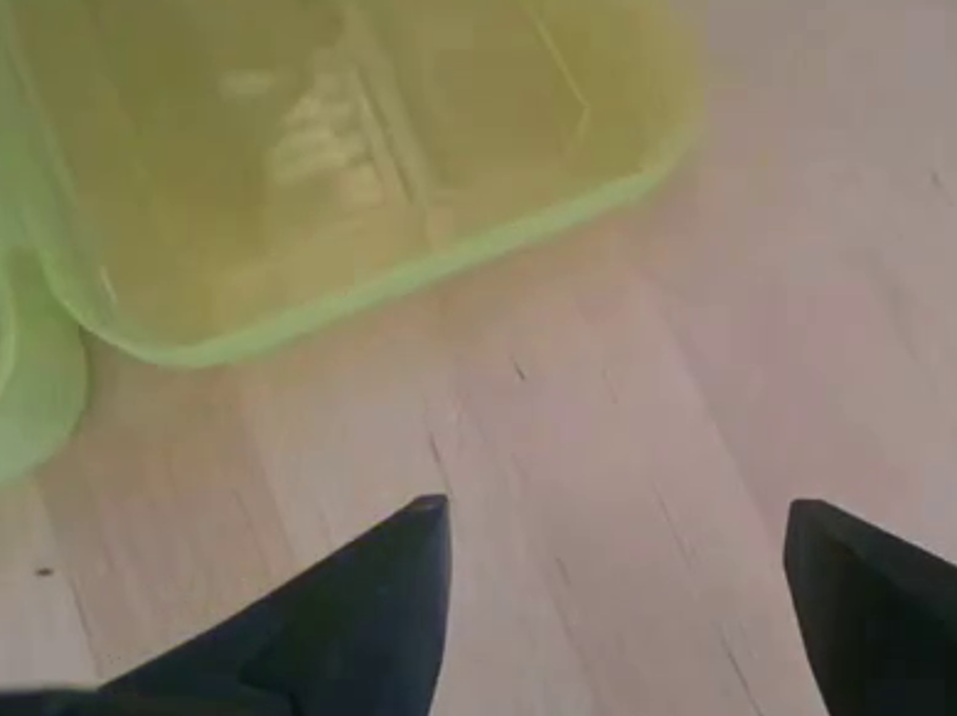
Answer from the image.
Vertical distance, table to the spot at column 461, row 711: 0.000 m
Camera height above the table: 0.171 m
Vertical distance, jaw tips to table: 0.060 m
